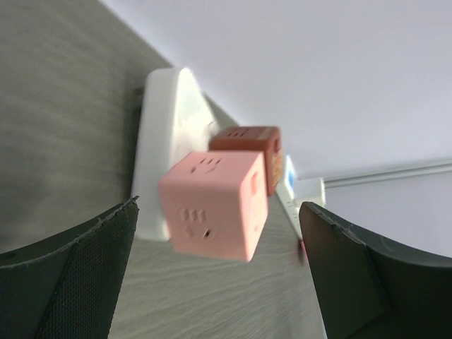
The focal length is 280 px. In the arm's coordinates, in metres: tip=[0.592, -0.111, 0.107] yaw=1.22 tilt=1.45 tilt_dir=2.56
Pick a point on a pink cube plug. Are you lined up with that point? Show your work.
Pink cube plug: at (214, 192)
Spot straight below the gripper: (106, 225)
Offset right in the image: about 0.011 m
Offset up in the image: about 0.013 m
Image right, in the arm's axes = (cos(yaw), sin(yaw)) = (cos(1.22), sin(1.22)) = (0.344, 0.939)
Image up, in the arm's axes = (-sin(yaw), cos(yaw)) = (-0.939, 0.344)
Move = offset right * image right + offset up * image up = 0.011 * (0.344, 0.939) + 0.013 * (-0.939, 0.344) = (-0.008, 0.015) m
Target = tip + move = (0.592, -0.111) + (-0.008, 0.015) = (0.584, -0.096) m
Length of the move = sqrt((-0.008)^2 + 0.015^2) = 0.017 m
Lined up (within 0.02 m)? 0.017 < 0.02, so yes
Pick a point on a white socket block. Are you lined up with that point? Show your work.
White socket block: at (178, 123)
Spot straight below the gripper: (106, 225)
Offset right in the image: about 0.010 m
Offset up in the image: about 0.072 m
Image right, in the arm's axes = (cos(yaw), sin(yaw)) = (cos(1.22), sin(1.22)) = (0.344, 0.939)
Image up, in the arm's axes = (-sin(yaw), cos(yaw)) = (-0.939, 0.344)
Move = offset right * image right + offset up * image up = 0.010 * (0.344, 0.939) + 0.072 * (-0.939, 0.344) = (-0.064, 0.034) m
Target = tip + move = (0.592, -0.111) + (-0.064, 0.034) = (0.528, -0.077) m
Length of the move = sqrt((-0.064)^2 + 0.034^2) = 0.072 m
Lined up (within 0.02 m)? 0.072 >= 0.02, so no
